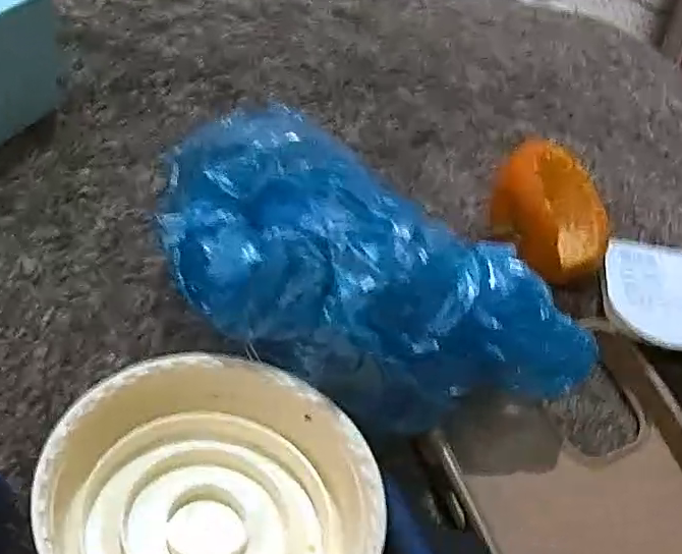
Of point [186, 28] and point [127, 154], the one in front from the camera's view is point [127, 154].
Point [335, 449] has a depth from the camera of 114 millimeters.
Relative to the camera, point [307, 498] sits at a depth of 111 millimeters.
